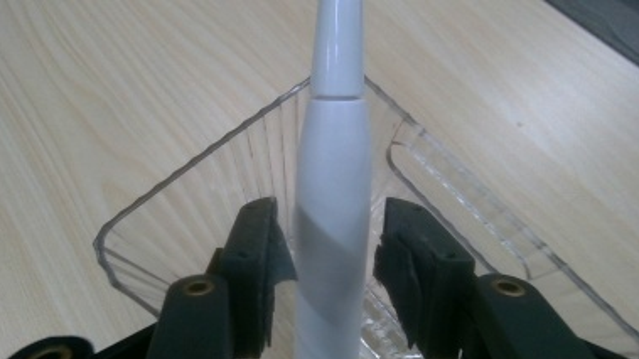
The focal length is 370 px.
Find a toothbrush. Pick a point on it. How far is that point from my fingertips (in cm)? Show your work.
Where the fingertips would meet: pixel (325, 223), depth ~ 11.2 cm
Toothbrush: pixel (334, 144), depth ~ 8.2 cm
Ahead = object depth - fingertip depth = 8.2 - 11.2 = -3.0 cm
Right of the fingertips ~ 0.0 cm
Down from the fingertips ~ -2.0 cm
Total distance = sqrt(ahead**2 + right**2 + down**2) = sqrt((-3.0)**2 + 0.0**2 + (-2.0)**2) = 3.6 cm
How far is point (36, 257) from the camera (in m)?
0.201
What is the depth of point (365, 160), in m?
0.085
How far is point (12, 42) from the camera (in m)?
0.259
